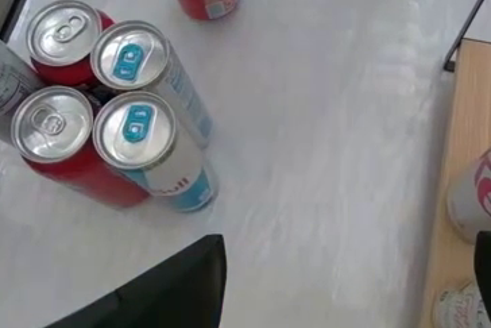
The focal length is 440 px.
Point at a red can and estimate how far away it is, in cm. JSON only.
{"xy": [54, 118], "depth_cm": 28.7}
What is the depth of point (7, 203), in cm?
39.8
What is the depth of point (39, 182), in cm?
40.3
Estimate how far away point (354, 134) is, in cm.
41.4
